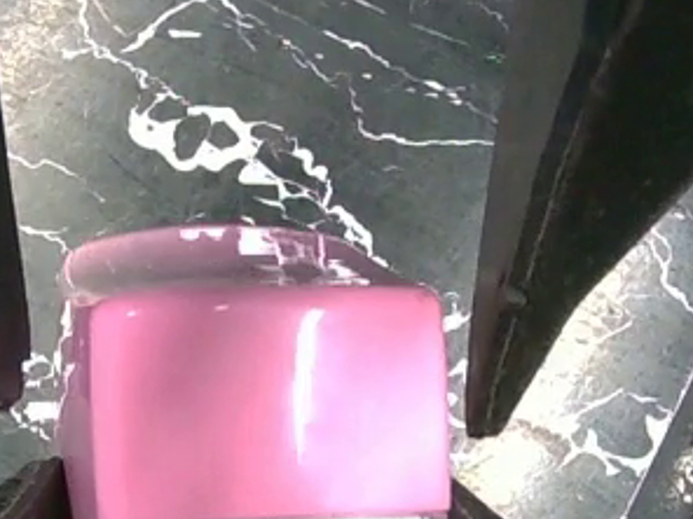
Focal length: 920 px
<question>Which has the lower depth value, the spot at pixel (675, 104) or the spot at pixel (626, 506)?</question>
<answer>spot at pixel (675, 104)</answer>
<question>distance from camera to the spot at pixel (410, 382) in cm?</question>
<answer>9.7</answer>
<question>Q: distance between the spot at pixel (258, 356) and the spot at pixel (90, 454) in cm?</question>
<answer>2.2</answer>
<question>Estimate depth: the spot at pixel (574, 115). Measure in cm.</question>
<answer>8.3</answer>
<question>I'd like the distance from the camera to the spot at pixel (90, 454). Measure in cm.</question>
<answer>9.6</answer>
